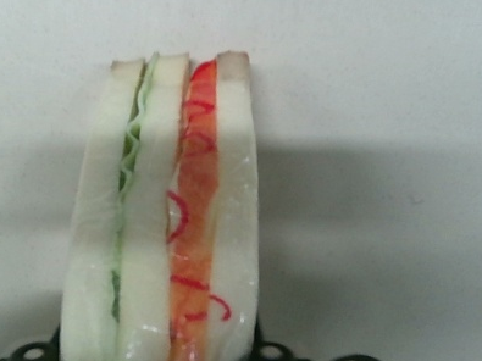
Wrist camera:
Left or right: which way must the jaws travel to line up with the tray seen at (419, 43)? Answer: right
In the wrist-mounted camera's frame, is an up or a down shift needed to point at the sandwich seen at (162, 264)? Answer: up
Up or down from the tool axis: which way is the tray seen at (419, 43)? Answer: up
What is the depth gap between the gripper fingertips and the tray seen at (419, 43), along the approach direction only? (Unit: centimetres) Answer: 3.0 cm
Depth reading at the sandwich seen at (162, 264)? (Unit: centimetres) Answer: 11.5 cm
